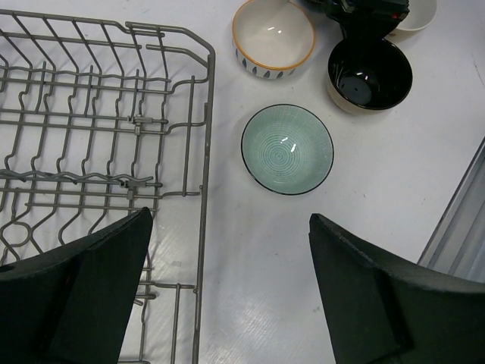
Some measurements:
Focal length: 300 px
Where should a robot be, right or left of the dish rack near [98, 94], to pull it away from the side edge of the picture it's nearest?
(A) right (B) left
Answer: A
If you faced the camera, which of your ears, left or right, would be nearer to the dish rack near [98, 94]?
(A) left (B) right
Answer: B
